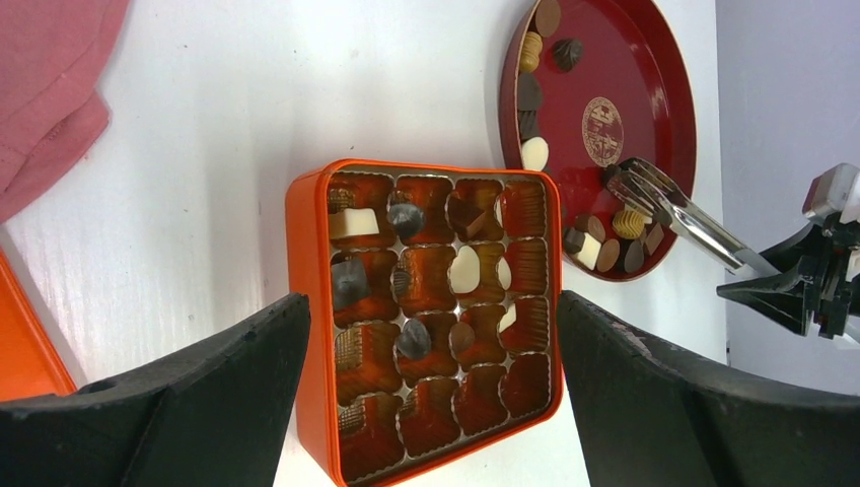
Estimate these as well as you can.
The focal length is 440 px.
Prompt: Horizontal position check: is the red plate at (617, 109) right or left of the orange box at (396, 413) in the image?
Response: Right

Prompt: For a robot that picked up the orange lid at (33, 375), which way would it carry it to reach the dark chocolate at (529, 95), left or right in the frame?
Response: Right

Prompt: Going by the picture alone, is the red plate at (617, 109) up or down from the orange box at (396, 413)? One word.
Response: Up

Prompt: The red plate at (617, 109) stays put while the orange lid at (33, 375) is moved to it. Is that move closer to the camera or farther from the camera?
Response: Farther

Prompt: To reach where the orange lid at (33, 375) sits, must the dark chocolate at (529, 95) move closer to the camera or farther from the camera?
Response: Closer

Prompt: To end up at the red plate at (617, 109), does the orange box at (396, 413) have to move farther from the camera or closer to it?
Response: Farther

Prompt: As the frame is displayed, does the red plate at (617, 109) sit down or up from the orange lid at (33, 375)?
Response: Up

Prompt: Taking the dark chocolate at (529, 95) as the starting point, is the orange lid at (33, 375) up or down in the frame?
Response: Down

